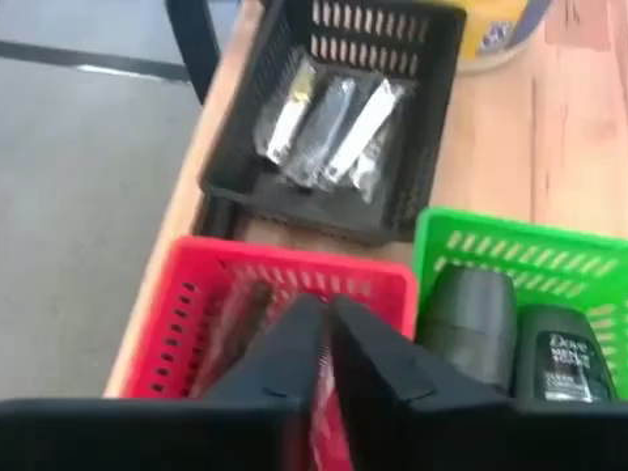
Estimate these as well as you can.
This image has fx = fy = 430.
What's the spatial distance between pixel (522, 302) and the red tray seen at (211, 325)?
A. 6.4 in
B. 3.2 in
A.
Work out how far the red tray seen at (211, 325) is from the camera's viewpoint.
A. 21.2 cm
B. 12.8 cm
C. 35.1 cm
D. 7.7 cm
A.
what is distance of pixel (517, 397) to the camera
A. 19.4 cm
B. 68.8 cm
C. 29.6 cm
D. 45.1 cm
A.
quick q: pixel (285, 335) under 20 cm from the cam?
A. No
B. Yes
B.
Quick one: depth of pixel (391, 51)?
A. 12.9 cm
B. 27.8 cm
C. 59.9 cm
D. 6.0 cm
B.
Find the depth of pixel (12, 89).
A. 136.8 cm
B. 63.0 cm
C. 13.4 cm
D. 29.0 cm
A.
